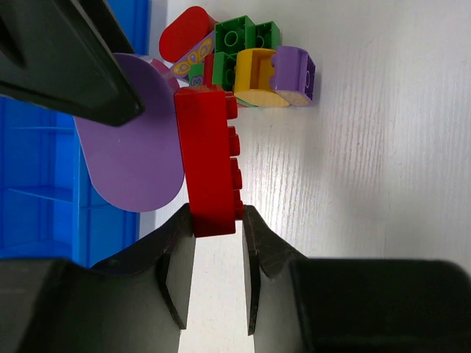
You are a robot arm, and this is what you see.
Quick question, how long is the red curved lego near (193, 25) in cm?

6.1

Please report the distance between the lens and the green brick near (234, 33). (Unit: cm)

24.8

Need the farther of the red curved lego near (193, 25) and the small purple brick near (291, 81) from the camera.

red curved lego

